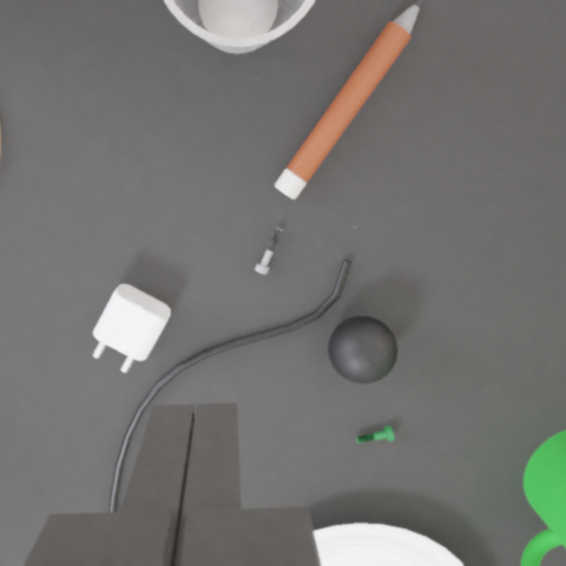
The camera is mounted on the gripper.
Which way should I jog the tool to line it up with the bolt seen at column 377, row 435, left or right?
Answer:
Right.
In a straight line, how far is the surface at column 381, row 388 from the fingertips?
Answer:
Approx. 235 millimeters.
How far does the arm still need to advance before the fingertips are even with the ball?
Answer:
Approx. 158 millimeters.
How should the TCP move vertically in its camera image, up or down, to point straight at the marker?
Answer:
Up.
